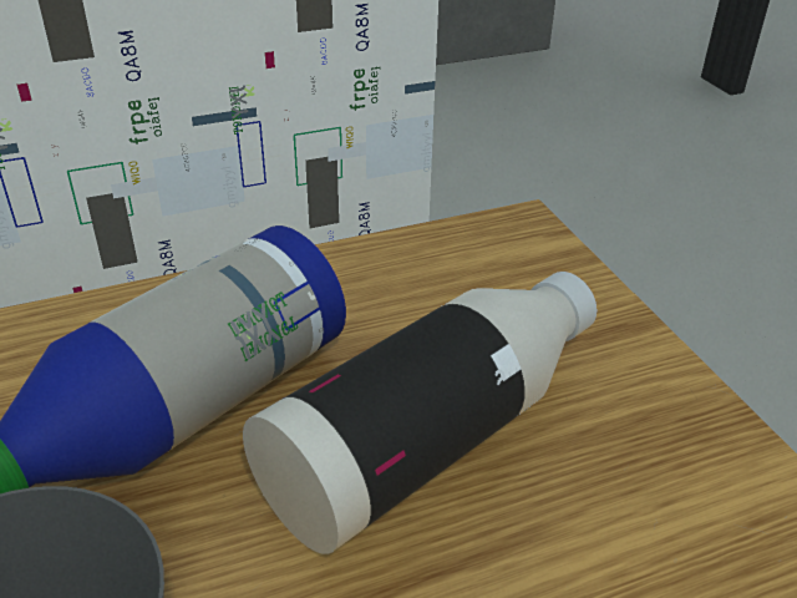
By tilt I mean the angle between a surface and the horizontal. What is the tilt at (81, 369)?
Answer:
approximately 32 deg
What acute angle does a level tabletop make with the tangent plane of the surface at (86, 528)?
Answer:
approximately 79 deg
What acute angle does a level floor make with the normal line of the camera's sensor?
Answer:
approximately 38 deg
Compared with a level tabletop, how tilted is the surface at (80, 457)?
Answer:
approximately 86 deg
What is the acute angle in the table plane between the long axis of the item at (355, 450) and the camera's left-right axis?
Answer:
approximately 43 deg
